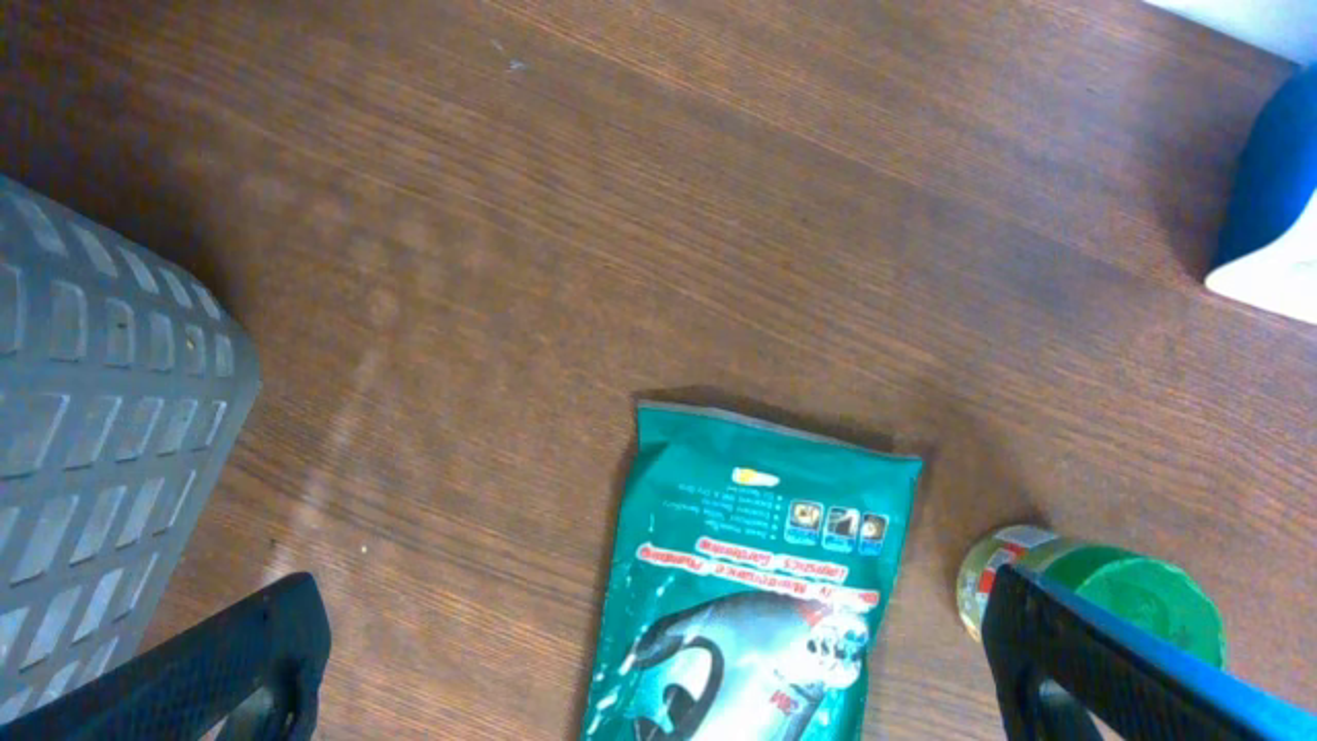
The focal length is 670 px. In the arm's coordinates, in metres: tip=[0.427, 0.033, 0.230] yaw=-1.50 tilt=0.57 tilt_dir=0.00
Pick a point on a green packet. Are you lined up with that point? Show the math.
Green packet: at (766, 507)
Going straight down, the gripper lands at: (635, 492)
Error right in the picture ≈ 0.062 m
Error up in the picture ≈ -0.005 m
Picture right, in the arm's axes = (cos(yaw), sin(yaw)) = (cos(-1.50), sin(-1.50)) = (0.071, -0.997)
Picture up, in the arm's axes = (-sin(yaw), cos(yaw)) = (0.997, 0.071)
Move = error right · picture right + error up · picture up = 0.062 · (0.071, -0.997) + (-0.005) · (0.997, 0.071) = (-0.001, -0.062) m
New position = tip + move = (0.427, 0.033) + (-0.001, -0.062) = (0.426, -0.029) m
Length of the move = √((-0.001)² + (-0.062)²) = 0.062 m
Lined up (within 0.02 m)? 0.062 ≥ 0.02, so no
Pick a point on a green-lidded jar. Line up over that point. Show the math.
Green-lidded jar: at (1136, 585)
Going straight down, the gripper lands at: (635, 492)
Error right in the picture ≈ 0.194 m
Error up in the picture ≈ -0.029 m
Picture right, in the arm's axes = (cos(yaw), sin(yaw)) = (cos(-1.50), sin(-1.50)) = (0.071, -0.997)
Picture up, in the arm's axes = (-sin(yaw), cos(yaw)) = (0.997, 0.071)
Move = error right · picture right + error up · picture up = 0.194 · (0.071, -0.997) + (-0.029) · (0.997, 0.071) = (-0.015, -0.195) m
New position = tip + move = (0.427, 0.033) + (-0.015, -0.195) = (0.412, -0.162) m
Length of the move = √((-0.015)² + (-0.195)²) = 0.196 m
Lined up before the move (within 0.02 m)? 0.196 ≥ 0.02, so no
